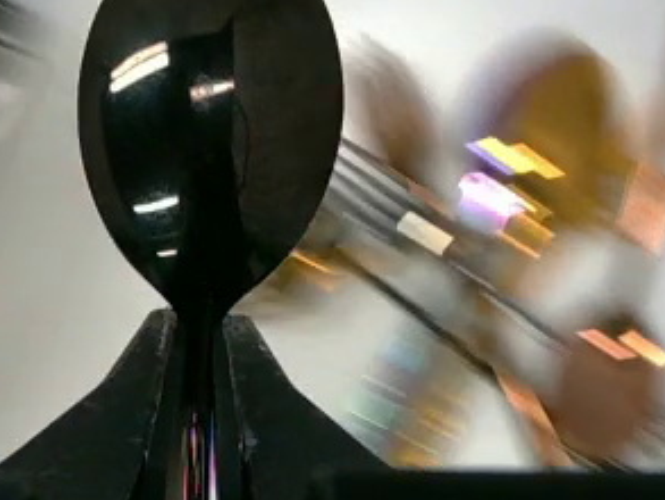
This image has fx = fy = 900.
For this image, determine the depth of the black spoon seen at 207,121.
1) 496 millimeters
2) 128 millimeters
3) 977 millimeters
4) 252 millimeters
2
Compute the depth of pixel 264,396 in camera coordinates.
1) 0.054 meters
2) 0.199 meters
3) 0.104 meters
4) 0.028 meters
3
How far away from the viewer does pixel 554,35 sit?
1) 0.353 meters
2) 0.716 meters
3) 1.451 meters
1
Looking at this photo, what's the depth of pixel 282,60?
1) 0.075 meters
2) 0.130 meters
2
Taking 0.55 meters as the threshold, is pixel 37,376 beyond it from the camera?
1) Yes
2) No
2
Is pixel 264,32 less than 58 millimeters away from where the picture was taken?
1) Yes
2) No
2
